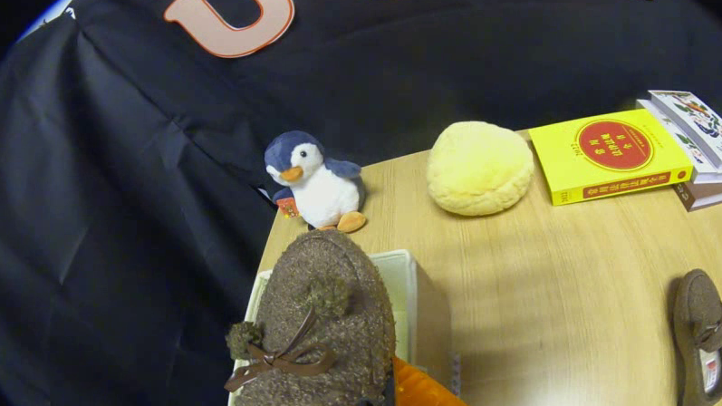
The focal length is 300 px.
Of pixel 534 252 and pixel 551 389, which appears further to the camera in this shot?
pixel 534 252

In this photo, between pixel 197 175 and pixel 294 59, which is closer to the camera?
pixel 294 59

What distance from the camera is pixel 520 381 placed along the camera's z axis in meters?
0.246

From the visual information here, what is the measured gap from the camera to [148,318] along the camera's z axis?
1.827 feet

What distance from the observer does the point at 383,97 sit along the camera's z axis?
60.7cm

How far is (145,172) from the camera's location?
677 mm

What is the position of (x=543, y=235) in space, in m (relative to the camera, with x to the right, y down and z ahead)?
(0.261, 0.046, 0.368)

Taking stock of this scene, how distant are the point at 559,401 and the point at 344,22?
0.756 m

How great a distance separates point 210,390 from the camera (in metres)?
0.591

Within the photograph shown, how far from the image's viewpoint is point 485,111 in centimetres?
56.6

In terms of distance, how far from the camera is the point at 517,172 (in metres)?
0.367

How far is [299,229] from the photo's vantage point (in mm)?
608

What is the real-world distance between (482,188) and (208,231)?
2.464ft

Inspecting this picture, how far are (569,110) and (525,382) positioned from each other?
0.586 metres

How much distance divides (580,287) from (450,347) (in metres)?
0.193

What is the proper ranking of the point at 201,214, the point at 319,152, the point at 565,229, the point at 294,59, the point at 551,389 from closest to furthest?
1. the point at 551,389
2. the point at 565,229
3. the point at 319,152
4. the point at 294,59
5. the point at 201,214

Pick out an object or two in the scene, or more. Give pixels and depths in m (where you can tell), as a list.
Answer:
- brown shoe (320, 328)
- open storage box (414, 287): 0.223 m
- wooden table (560, 309): 0.286 m
- penguin toy (317, 182): 0.488 m

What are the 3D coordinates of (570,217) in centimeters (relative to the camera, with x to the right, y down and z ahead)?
(30.8, 1.5, 36.2)
